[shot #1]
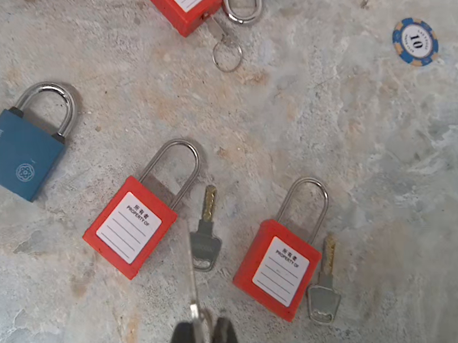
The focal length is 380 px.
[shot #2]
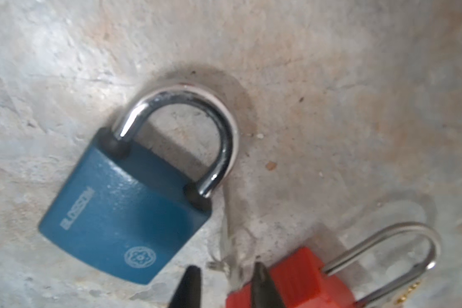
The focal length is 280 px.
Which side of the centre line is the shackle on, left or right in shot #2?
right
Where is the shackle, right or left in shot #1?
right
